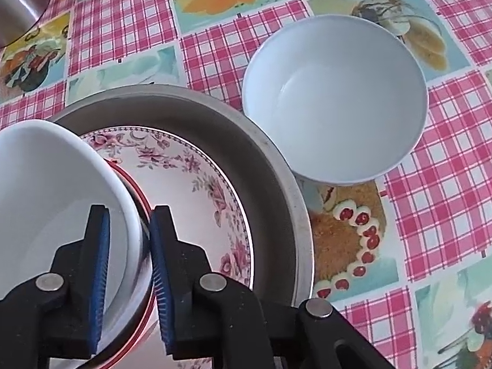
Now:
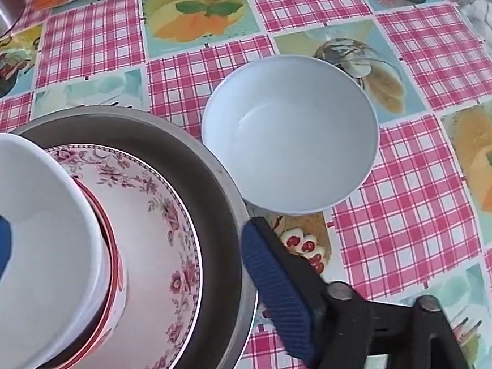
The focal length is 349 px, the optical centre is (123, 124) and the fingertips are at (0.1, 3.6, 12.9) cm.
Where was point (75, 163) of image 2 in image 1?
[112, 148]
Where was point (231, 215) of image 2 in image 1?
[280, 190]
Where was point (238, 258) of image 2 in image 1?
[290, 236]
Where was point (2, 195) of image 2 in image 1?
[35, 186]
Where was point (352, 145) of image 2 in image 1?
[400, 106]
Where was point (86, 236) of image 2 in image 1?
[124, 222]
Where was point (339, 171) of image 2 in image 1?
[388, 135]
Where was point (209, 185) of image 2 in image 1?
[255, 158]
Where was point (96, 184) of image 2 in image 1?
[136, 167]
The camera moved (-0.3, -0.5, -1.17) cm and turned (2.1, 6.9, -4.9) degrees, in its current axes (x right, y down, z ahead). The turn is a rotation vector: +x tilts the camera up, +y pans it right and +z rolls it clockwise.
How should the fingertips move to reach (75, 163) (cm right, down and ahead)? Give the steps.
In image 1: (112, 148)
Lens distortion: small
With the camera's turn undone = (112, 148) rotated by (-2.1, -6.9, 4.9) degrees = (67, 158)
Shift in x = 67 - 75 = -8 px, too small to triangulate
Estimated depth: about 24.2 cm
Right of the camera = (x - centre x) * depth / focal length = (75 - 123) * 24.2 / 349 = -3.3 cm
Down from the camera = (y - centre y) * depth / focal length = (163 - 124) * 24.2 / 349 = 2.7 cm
From the fingertips = (right, down, depth) - fingertips = (-3.3, 2.7, 24.2) - (0.1, 3.6, 12.9) = (-3.4, -0.9, 11.3) cm
Between the fingers? no
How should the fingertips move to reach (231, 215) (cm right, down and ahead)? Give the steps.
In image 1: (280, 190)
Lens distortion: too large to triangulate
Estimated depth: about 17.3 cm
Right of the camera: about 5.7 cm
Down from the camera: about 4.8 cm
From the fingertips = (right, down, depth) - fingertips = (5.7, 4.8, 17.3) - (0.1, 3.6, 12.9) = (5.6, 1.2, 4.4) cm
Between the fingers? no
